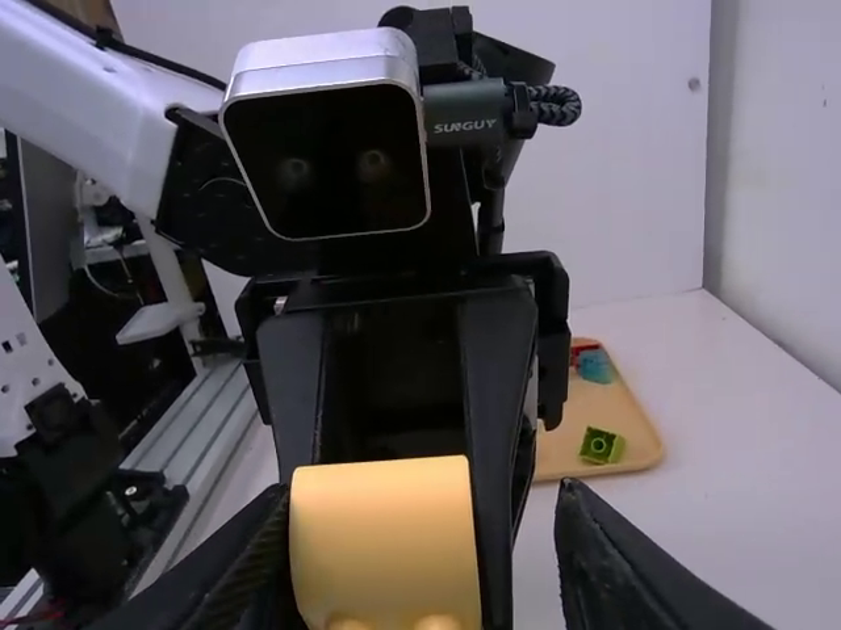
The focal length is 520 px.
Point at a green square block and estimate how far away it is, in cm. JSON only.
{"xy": [602, 446], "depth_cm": 50.5}
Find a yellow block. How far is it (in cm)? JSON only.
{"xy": [381, 530], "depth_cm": 8.5}
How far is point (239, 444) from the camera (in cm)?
64.0
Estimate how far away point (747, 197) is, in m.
0.70
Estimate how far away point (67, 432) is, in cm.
36.5
